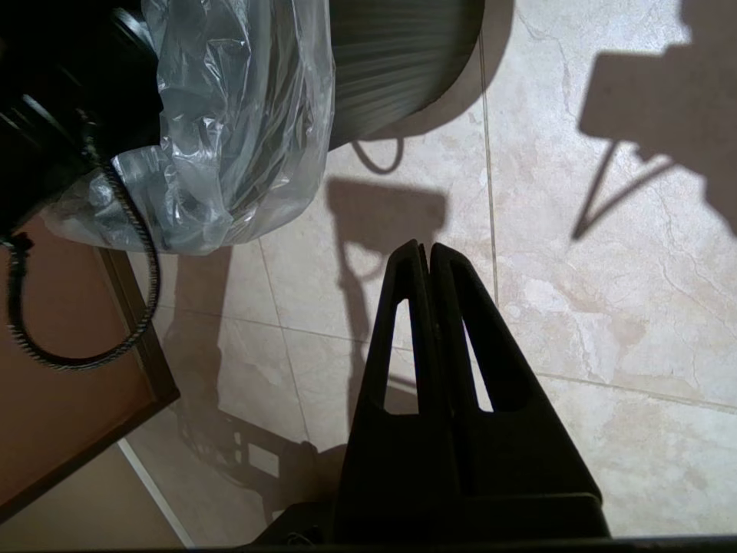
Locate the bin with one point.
x=398, y=69
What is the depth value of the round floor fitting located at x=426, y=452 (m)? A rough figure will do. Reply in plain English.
I don't see the round floor fitting anywhere in the frame.
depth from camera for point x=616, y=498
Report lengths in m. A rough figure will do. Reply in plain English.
I'd say 0.50 m.
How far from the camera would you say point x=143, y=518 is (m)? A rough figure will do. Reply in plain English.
Its depth is about 1.16 m.
